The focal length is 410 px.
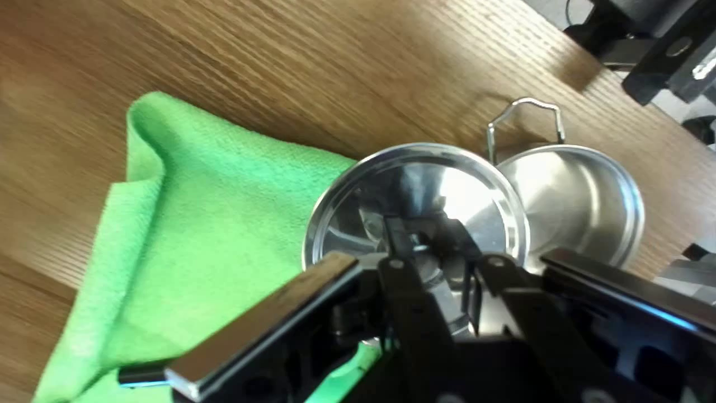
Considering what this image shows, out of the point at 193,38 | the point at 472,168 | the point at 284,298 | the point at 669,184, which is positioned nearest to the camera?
the point at 284,298

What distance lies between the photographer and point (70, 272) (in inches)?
10.28

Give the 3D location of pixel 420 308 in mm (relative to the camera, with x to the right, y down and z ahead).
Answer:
(15, 26, 101)

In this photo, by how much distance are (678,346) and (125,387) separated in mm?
305

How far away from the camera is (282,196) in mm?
240

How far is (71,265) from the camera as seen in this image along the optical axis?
259mm

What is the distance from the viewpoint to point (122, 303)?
0.857ft

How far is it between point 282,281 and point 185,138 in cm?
10.3

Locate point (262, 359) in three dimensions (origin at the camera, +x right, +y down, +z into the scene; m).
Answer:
(-0.020, 0.034, 0.088)

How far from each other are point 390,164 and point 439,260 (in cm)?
4.3

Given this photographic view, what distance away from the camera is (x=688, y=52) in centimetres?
17.0

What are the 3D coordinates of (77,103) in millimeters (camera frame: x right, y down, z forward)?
(-153, -54, 223)

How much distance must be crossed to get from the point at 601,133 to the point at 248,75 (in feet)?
0.650

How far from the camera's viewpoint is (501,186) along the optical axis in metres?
0.170

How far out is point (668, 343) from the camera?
3.90 inches

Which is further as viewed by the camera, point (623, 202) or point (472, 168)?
point (623, 202)

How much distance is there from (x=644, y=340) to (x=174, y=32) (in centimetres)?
23.3

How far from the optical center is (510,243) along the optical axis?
6.90 inches

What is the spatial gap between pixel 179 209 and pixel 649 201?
280mm

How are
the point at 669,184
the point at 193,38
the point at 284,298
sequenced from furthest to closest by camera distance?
1. the point at 669,184
2. the point at 193,38
3. the point at 284,298

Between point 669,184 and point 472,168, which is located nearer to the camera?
point 472,168

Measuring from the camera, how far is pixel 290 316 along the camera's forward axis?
3.88 inches
